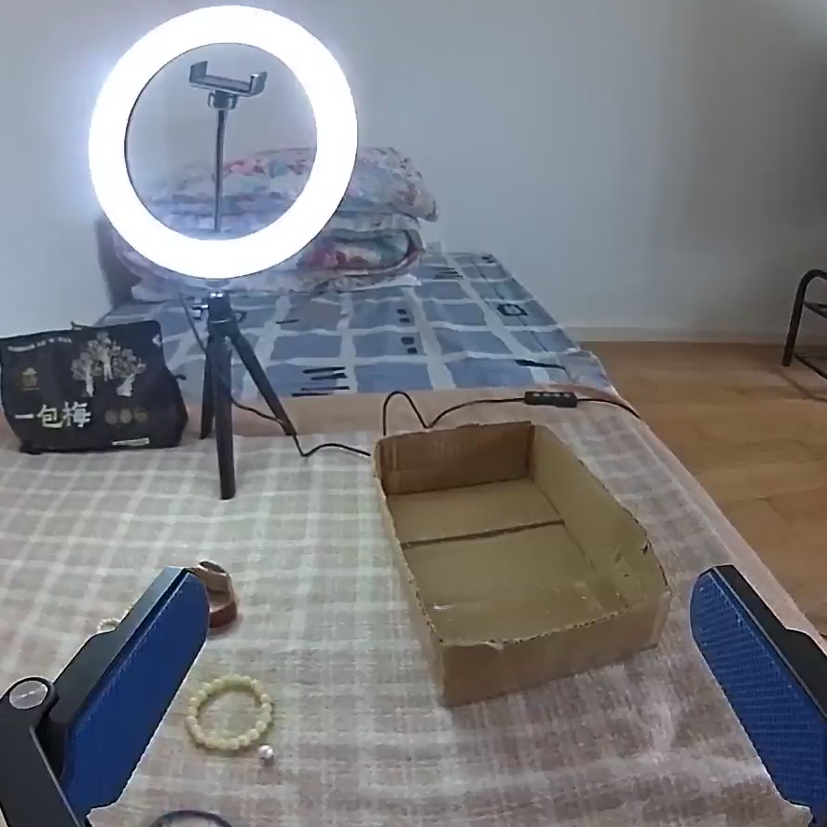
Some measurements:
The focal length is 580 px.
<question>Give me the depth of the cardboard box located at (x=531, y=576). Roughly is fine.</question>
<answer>roughly 441 mm</answer>
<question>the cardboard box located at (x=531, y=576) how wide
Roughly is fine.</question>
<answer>roughly 184 mm</answer>
